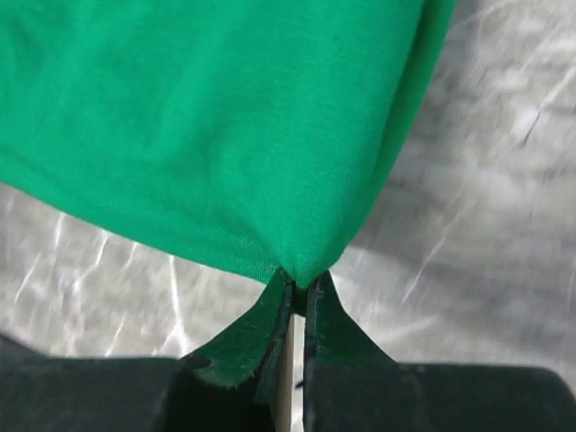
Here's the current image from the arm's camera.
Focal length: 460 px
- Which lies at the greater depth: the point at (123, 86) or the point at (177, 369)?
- The point at (123, 86).
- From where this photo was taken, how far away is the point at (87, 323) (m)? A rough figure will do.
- 0.27 m.
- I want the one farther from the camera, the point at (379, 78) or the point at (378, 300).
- The point at (378, 300).
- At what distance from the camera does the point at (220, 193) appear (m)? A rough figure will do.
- 0.17 m.
